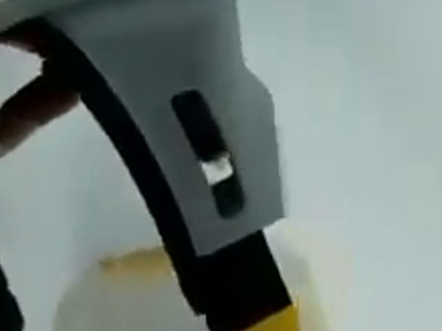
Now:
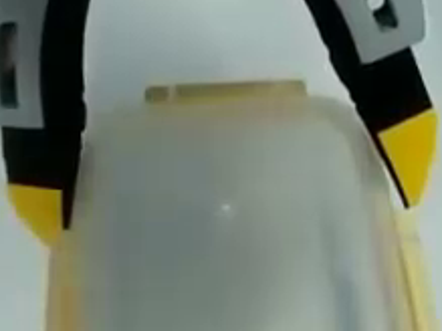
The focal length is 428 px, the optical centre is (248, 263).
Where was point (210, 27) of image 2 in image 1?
hidden
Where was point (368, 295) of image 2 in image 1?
hidden
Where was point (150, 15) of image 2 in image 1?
hidden
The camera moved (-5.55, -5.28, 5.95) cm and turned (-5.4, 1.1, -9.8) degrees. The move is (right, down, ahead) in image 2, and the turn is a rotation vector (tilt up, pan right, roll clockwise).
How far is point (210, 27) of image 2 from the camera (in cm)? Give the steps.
Match in image 1: hidden, so can't triangulate
Estimated depth ≈ 27.6 cm
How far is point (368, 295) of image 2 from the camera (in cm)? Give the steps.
Match in image 1: hidden, so can't triangulate
Estimated depth ≈ 16.4 cm
